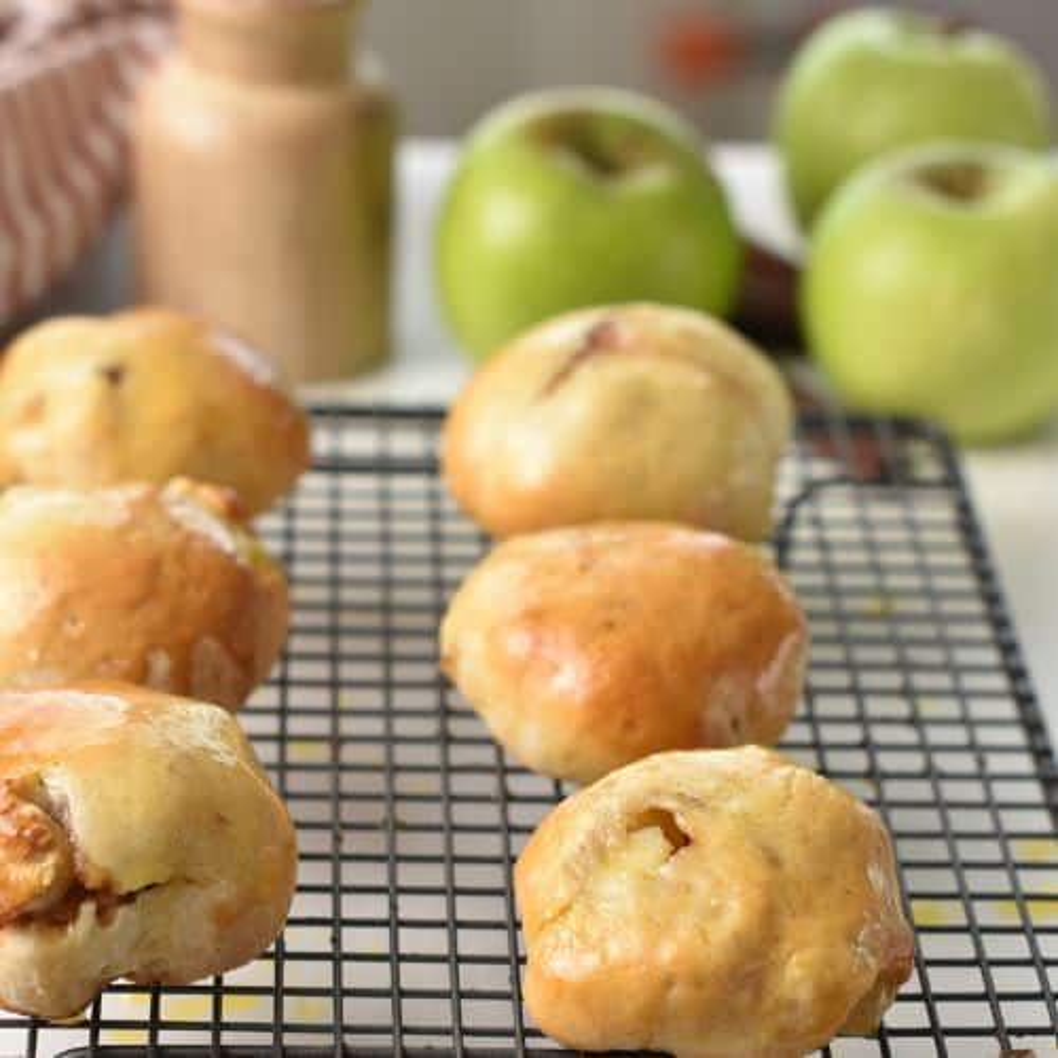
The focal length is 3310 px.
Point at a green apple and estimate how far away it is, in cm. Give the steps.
Location: (580, 216)
Endpoints: (436, 242), (720, 189)
Size in the image = √((720 - 436)² + (242 - 189)²) = 289 px
Actual size ≈ 7.6 cm
Depth = focal length × actual size / size in the image = 3310 × 7.6 / 289 = 87.0 cm
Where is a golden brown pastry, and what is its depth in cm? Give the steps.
Location: (623, 646)
Endpoints: (441, 646), (805, 642)
Size in the image = √((805 - 441)² + (646 - 642)²) = 364 px
Actual size ≈ 7.2 cm
Depth = focal length × actual size / size in the image = 3310 × 7.2 / 364 = 65.5 cm
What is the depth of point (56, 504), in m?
0.67
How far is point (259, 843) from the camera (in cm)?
60.5
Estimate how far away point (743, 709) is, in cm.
65.1
